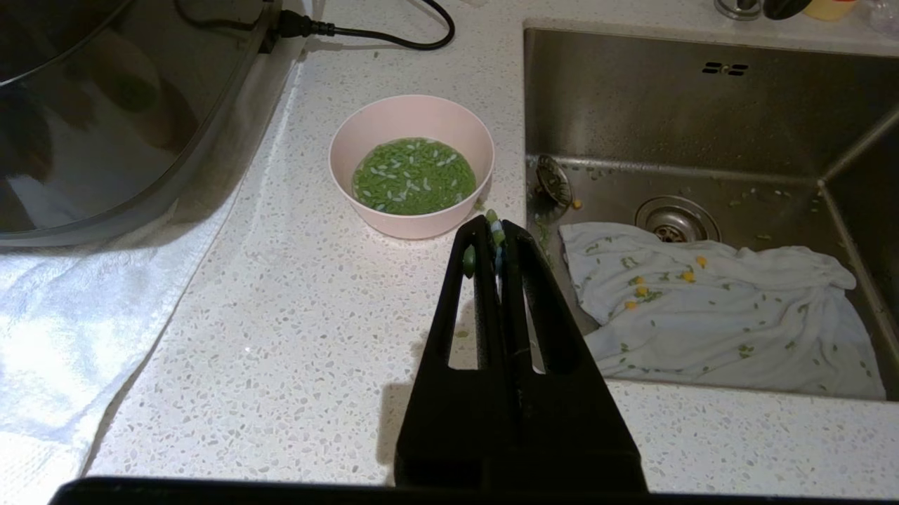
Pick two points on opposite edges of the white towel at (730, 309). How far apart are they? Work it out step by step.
Real size ≈ 35.7 cm
Edge pixels: (578, 297), (860, 321)
Size in the image = √((860 - 578)² + (321 - 297)²) = 283 px
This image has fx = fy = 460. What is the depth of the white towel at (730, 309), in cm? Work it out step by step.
Depth = focal length · real size / size in the image = 460 · 35.7 / 283 = 58.0 cm
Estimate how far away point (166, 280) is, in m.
0.32
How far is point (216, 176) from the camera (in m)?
0.37
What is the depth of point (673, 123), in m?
0.61
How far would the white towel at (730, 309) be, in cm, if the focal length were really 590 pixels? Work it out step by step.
Depth = focal length · real size / size in the image = 590 · 35.7 / 283 = 74.4 cm
